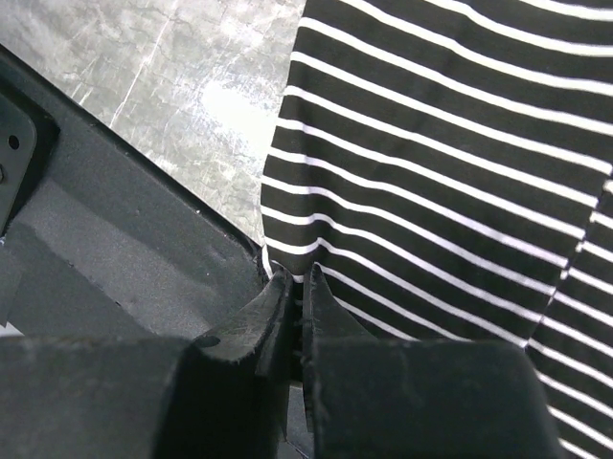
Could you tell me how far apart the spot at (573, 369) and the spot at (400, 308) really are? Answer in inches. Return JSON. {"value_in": 2.4}
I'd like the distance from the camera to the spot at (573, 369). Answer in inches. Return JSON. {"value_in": 5.1}
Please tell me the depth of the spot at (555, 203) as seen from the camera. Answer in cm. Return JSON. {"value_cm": 12.1}
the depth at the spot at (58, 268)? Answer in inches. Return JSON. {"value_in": 7.2}
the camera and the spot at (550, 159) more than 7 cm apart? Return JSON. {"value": true}
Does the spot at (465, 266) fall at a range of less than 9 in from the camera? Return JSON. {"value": true}
